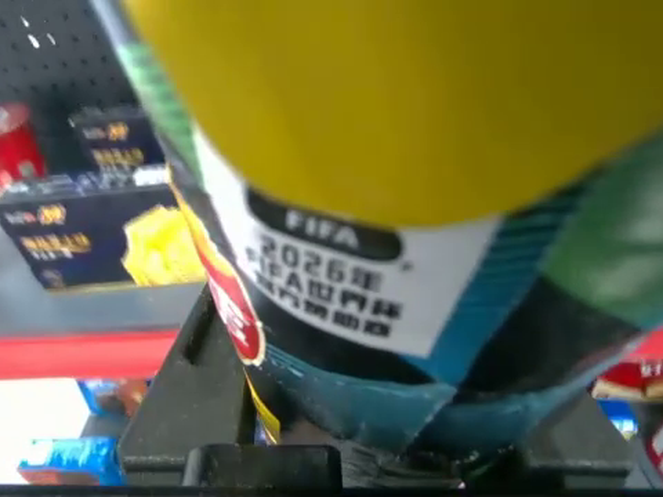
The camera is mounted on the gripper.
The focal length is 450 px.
- I'd like to know which is nearer the camera: the spot at pixel x=656, y=424 or the spot at pixel x=31, y=39. Format: JSON
- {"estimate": "spot at pixel x=31, y=39"}
- Hey, which is nearer the camera, the spot at pixel x=118, y=76 or the spot at pixel x=647, y=395? Format: JSON
- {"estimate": "spot at pixel x=118, y=76"}
- What's the distance from my viewpoint to the spot at pixel x=64, y=153? Answer in inches. Format: JSON
- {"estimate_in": 22.0}
- Which is farther out, the spot at pixel x=130, y=282 or the spot at pixel x=100, y=39? Format: JSON
- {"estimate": "spot at pixel x=100, y=39"}
- Q: distance between the spot at pixel x=64, y=153 and the spot at pixel x=656, y=424? Answer in inches. Format: JSON
- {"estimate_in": 34.6}
